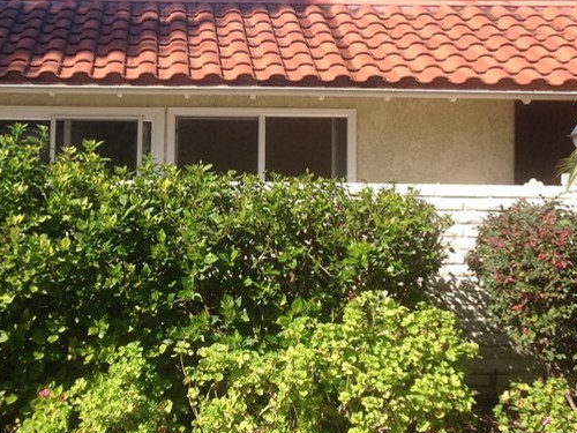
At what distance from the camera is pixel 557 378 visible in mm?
6828

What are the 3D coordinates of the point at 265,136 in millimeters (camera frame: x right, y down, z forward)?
(-242, -850, 10619)

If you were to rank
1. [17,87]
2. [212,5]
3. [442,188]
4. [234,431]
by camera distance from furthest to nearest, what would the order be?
[212,5]
[17,87]
[442,188]
[234,431]

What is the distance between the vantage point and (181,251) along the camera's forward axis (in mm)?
6637

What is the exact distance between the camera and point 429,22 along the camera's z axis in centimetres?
1175

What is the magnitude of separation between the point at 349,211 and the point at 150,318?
60.7 inches

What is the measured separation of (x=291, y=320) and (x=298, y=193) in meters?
0.88

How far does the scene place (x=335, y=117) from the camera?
1059cm

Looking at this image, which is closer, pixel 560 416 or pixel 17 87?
pixel 560 416

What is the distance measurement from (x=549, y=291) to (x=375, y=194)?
1.49 m

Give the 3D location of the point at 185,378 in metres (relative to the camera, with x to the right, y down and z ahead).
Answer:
(-0.67, 1.04, 6.53)

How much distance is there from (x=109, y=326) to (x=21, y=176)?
115 cm

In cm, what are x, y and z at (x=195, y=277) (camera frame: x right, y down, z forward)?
(-62, 40, 660)

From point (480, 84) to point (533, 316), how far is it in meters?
3.72

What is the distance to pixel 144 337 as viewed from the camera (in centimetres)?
660

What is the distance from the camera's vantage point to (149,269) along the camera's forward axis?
6.51 metres

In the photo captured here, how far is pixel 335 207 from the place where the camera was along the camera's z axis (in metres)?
6.99

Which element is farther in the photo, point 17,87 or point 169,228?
point 17,87

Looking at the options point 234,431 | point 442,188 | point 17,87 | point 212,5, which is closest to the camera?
point 234,431

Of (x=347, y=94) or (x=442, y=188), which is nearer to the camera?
(x=442, y=188)

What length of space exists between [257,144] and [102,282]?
445 centimetres

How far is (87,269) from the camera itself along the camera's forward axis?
21.1 ft

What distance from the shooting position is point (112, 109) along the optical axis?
10.3 m
